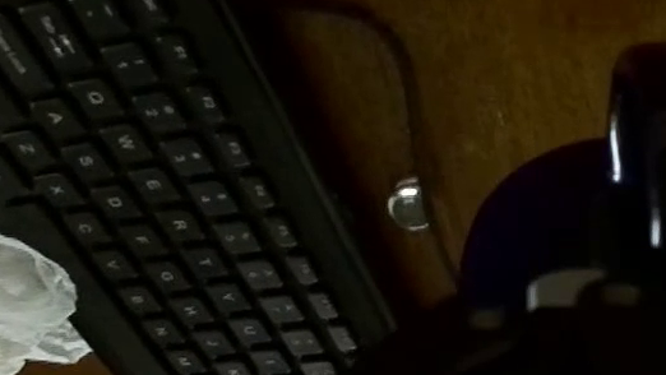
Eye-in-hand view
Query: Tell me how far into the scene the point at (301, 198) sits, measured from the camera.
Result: About 33.6 cm from the camera.
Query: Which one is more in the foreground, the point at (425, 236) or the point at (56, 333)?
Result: The point at (425, 236) is nearer the lens.
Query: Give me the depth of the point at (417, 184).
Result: It's 34.7 cm away.
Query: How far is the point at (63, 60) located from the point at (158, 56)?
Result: Best guess: 3.1 cm.
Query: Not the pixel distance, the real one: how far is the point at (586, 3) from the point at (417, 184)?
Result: They're about 9.3 cm apart.
